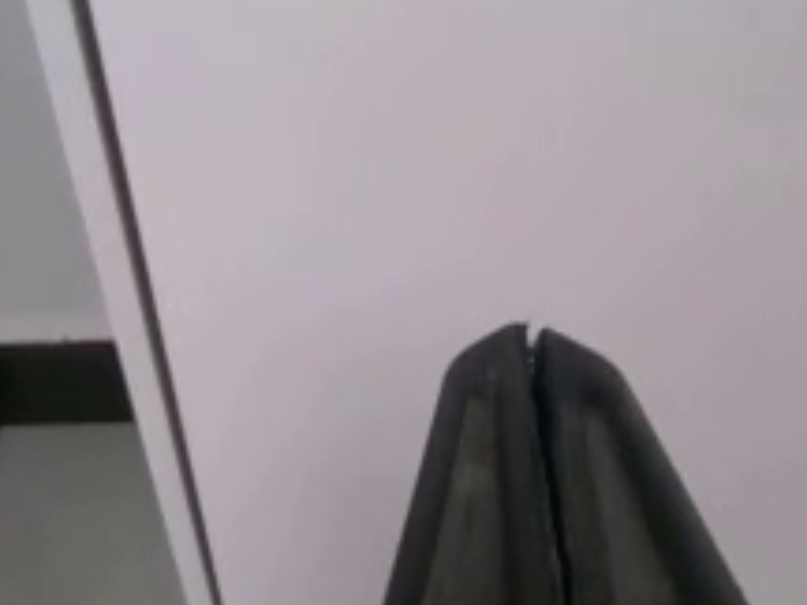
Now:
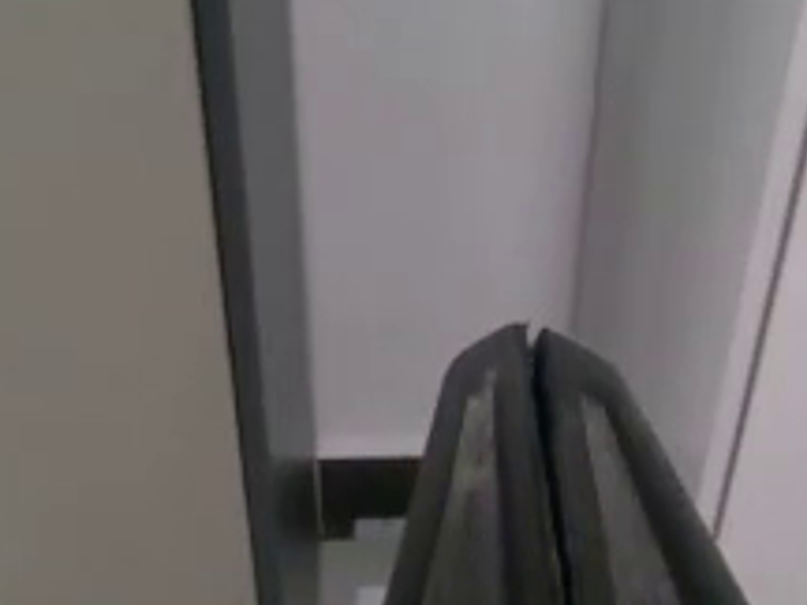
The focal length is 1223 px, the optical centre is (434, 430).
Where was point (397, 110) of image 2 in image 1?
out of view
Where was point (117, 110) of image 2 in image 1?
out of view
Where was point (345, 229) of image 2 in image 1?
out of view
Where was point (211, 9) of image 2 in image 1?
out of view
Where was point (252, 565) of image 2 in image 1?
out of view
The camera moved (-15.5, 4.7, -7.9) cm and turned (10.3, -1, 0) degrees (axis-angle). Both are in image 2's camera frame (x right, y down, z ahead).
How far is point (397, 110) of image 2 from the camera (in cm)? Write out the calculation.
Same point in image 1: out of view, so can't triangulate
Depth by eye ≈ 54.2 cm
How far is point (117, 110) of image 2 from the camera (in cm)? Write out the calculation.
Same point in image 1: out of view, so can't triangulate
Depth by eye ≈ 29.7 cm
